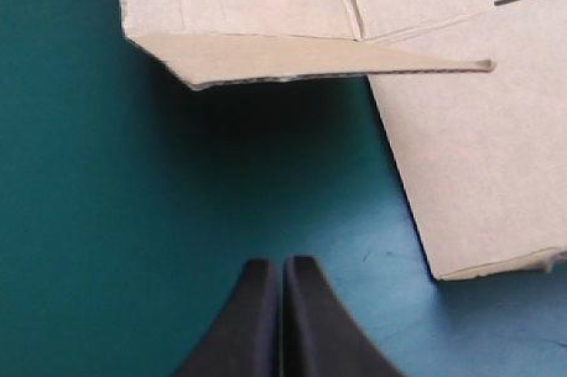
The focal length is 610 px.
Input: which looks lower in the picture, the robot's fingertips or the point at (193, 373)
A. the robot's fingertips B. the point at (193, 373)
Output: B. the point at (193, 373)
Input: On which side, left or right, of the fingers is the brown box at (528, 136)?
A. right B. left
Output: A. right
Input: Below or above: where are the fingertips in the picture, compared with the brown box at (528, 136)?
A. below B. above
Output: A. below
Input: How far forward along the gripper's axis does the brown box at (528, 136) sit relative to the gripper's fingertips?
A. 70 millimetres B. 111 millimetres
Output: B. 111 millimetres
